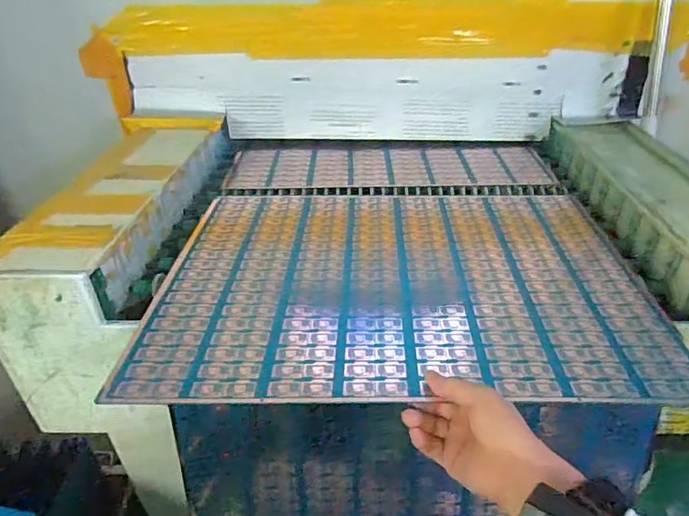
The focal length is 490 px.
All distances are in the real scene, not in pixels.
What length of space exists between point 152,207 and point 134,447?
358mm

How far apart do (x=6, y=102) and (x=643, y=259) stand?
1285 millimetres

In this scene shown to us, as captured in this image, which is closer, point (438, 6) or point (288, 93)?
point (438, 6)

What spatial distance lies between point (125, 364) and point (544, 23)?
94.7cm

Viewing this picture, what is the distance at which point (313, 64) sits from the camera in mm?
1054

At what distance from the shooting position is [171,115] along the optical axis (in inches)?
41.57

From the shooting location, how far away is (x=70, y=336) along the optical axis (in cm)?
60.8

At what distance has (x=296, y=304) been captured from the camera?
0.598 m

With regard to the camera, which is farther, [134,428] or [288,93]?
[288,93]

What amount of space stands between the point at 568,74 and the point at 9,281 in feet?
3.390

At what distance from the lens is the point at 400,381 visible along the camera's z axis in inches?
18.96

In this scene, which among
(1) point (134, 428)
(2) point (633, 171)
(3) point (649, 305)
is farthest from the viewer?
(2) point (633, 171)

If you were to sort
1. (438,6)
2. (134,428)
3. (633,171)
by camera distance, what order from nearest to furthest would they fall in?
(134,428)
(633,171)
(438,6)

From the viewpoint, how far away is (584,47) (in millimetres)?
990

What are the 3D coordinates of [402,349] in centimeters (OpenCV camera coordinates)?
(6.3, 9.8, 52.0)

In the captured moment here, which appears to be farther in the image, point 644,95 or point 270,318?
point 644,95

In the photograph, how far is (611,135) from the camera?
0.996 m

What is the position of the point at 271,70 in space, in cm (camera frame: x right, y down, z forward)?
(-15.2, -39.8, 105.6)

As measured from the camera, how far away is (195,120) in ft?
3.405

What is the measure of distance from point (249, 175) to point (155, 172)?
166 mm

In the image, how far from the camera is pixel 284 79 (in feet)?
3.500

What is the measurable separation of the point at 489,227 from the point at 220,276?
401 mm

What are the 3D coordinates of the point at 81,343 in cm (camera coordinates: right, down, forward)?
(-31.9, 10.4, 61.3)
